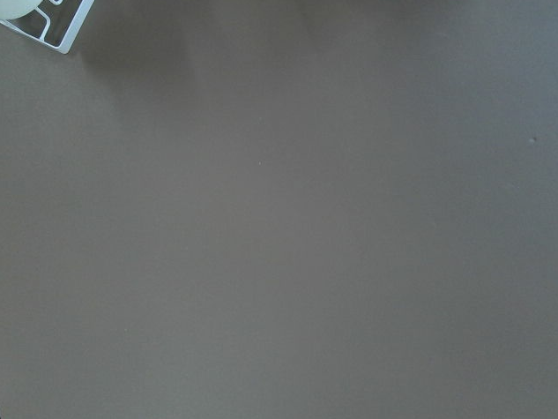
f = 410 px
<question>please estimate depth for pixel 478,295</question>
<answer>15.1 inches</answer>
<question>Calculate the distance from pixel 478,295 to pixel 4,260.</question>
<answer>19.0 inches</answer>
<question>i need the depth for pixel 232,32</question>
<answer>16.4 inches</answer>
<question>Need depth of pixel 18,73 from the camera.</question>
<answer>17.3 inches</answer>
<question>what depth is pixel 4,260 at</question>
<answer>17.2 inches</answer>
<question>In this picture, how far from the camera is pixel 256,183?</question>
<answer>16.1 inches</answer>
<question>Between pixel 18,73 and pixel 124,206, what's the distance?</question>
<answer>7.4 inches</answer>
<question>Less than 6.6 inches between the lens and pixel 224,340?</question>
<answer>No</answer>
